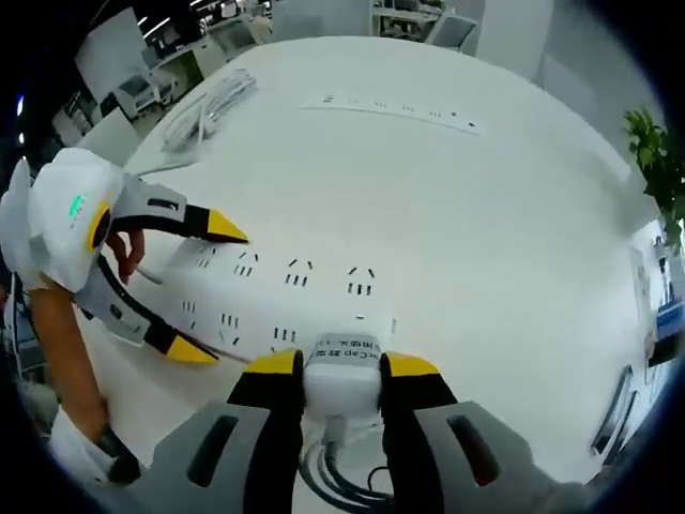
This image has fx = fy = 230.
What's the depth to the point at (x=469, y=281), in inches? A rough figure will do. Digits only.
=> 7
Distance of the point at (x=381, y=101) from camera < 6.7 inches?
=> Nope.
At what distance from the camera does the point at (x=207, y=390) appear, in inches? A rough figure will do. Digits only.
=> 6
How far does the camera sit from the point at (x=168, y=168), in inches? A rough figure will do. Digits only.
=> 11
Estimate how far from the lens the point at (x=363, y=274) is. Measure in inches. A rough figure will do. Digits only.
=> 6
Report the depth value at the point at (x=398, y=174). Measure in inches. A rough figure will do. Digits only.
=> 9
